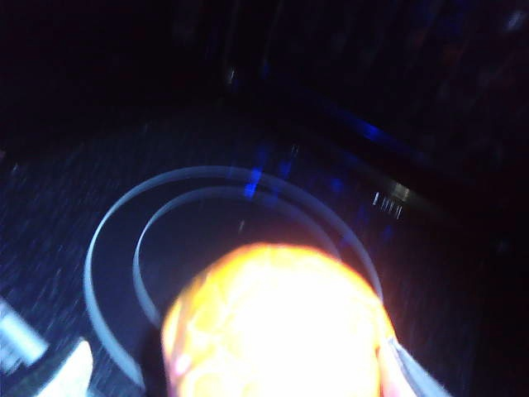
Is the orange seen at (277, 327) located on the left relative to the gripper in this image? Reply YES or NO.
NO
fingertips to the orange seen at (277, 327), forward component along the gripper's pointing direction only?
Approx. 5 mm
